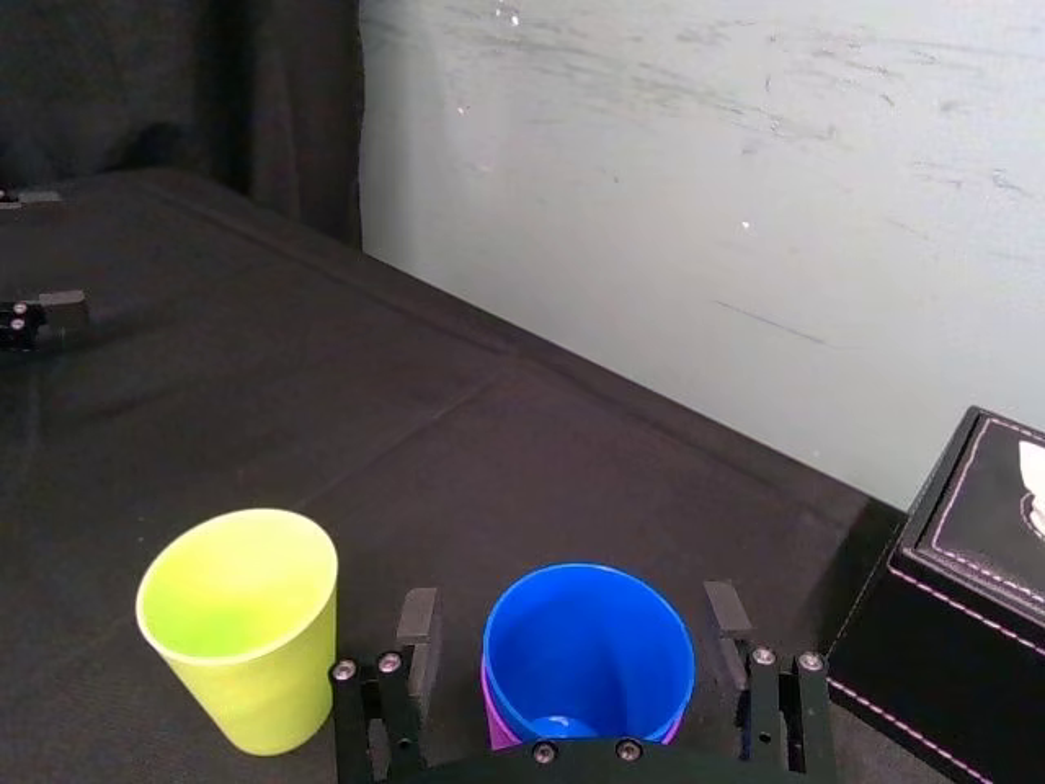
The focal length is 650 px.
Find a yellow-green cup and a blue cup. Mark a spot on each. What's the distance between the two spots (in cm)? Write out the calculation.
Yellow-green cup: pixel (234, 605), depth ~ 25.4 cm
Blue cup: pixel (590, 657), depth ~ 24.9 cm
Offset in the image plane ~ 14.2 cm
Depth offset = 25.4 - 24.9 = 0.5 cm
Total distance = sqrt(offset in the image plane**2 + depth offset**2) = sqrt(14.2**2 + 0.5**2) = 14.2 cm
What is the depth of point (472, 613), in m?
0.31
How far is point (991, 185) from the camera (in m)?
0.49
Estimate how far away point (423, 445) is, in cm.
40.3
